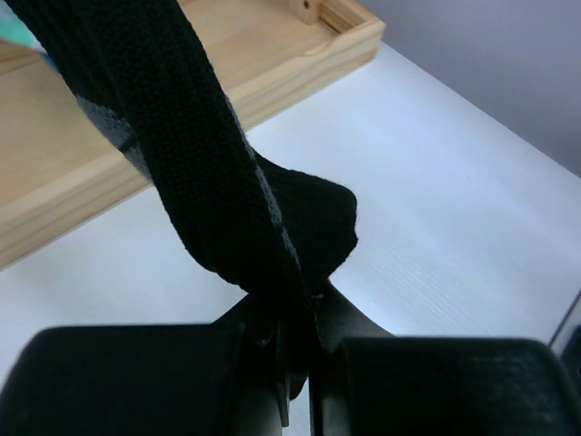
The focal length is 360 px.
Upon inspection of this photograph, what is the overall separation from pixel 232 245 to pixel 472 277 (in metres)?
0.32

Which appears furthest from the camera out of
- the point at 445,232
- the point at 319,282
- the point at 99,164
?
the point at 445,232

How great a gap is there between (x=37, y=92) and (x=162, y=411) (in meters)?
0.47

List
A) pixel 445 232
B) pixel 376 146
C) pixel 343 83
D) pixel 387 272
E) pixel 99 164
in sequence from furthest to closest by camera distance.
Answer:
pixel 343 83, pixel 376 146, pixel 445 232, pixel 387 272, pixel 99 164

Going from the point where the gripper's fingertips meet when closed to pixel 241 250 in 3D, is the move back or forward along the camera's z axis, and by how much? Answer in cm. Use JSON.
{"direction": "back", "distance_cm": 6.4}

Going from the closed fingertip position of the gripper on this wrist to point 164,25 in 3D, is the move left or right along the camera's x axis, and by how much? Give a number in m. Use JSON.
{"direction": "left", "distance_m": 0.026}

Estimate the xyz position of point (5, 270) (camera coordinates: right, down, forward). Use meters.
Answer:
(-0.249, 0.044, 0.302)

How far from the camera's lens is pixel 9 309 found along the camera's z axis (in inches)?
11.33

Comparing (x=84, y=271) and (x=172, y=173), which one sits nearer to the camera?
(x=172, y=173)

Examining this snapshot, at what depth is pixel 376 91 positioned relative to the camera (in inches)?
17.41

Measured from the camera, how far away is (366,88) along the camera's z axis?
1.454ft

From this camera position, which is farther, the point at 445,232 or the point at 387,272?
the point at 445,232

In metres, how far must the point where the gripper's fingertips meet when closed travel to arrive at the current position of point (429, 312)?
0.22

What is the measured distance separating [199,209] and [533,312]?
1.184 ft

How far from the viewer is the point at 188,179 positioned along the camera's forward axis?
0.08 meters

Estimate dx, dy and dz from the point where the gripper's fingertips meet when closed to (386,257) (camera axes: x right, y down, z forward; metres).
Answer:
(0.087, 0.018, 0.192)

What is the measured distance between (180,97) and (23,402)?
0.06 m

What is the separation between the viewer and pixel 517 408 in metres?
0.03

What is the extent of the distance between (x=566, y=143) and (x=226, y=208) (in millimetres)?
510

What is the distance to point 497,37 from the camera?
424 mm

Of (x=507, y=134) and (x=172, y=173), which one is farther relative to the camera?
(x=507, y=134)

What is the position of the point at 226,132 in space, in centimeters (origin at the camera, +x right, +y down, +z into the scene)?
(-1.5, -1.8, 7.5)

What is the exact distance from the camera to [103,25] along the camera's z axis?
0.07m

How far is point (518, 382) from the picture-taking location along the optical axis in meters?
0.03

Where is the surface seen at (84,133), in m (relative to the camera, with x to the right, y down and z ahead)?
(-0.220, -0.088, 0.367)

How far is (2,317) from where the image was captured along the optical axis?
0.28 meters
